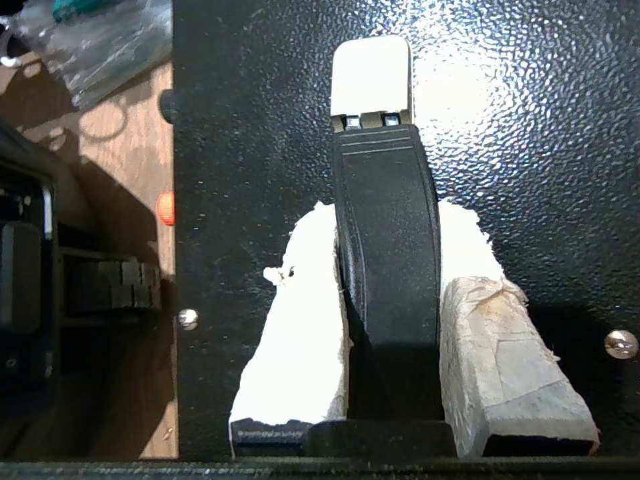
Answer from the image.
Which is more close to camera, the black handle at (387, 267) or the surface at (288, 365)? The surface at (288, 365)
